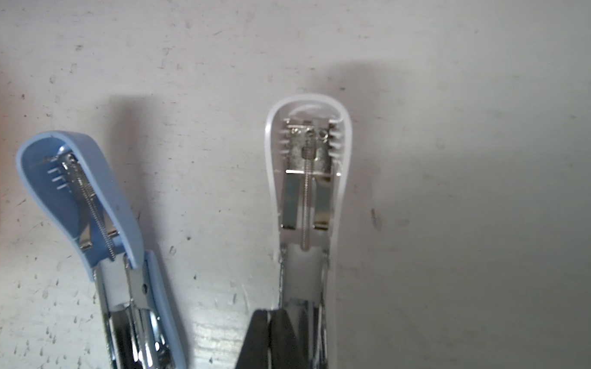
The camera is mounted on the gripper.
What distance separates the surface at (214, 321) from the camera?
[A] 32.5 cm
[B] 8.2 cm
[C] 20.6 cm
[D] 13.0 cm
[D]
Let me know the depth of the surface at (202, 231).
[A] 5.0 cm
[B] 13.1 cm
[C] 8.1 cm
[B]
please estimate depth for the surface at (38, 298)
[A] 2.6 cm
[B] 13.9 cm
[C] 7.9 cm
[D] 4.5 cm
[B]
